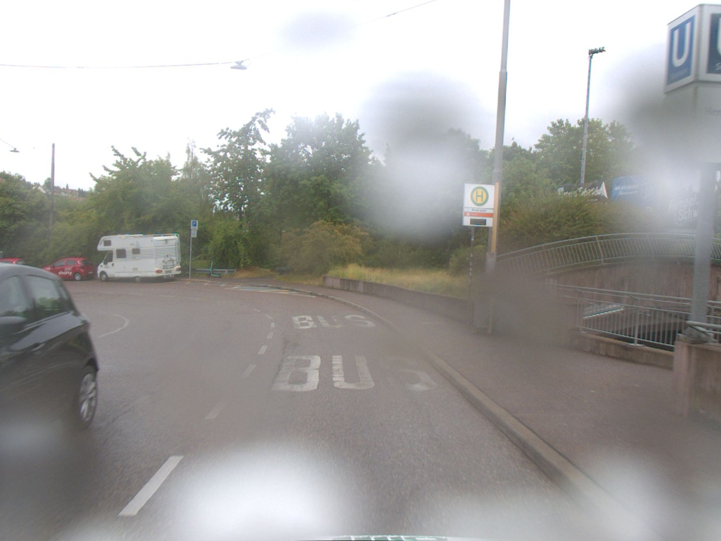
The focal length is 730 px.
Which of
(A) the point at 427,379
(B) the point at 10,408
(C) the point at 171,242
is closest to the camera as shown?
(B) the point at 10,408

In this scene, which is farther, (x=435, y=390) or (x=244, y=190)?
(x=244, y=190)

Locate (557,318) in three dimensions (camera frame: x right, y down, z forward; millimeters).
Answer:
(4038, 946, 14989)

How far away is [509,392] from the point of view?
8.75 m

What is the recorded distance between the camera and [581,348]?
46.0ft

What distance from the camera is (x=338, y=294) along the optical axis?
104ft

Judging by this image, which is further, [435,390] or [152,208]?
[152,208]

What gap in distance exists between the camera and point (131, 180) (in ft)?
186

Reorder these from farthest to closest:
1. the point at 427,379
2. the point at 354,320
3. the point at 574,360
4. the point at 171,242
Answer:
the point at 171,242, the point at 354,320, the point at 574,360, the point at 427,379

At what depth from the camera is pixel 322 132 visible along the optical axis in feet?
151

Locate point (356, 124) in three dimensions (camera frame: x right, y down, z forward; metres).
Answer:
(-0.28, -9.36, 48.80)

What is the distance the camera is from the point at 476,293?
20.4 m

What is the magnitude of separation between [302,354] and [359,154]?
34929 mm

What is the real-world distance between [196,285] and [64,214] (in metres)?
21.4

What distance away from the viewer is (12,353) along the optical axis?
5420mm

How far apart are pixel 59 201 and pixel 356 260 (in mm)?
34164

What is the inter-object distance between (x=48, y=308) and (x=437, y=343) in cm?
931

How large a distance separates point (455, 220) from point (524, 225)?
32.3 metres

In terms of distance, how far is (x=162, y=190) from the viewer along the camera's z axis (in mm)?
52935

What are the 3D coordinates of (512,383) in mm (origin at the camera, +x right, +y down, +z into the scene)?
(1995, 1420, 9584)

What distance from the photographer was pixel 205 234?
56277 mm

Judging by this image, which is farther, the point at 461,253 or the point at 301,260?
the point at 461,253

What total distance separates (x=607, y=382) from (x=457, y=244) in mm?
40041
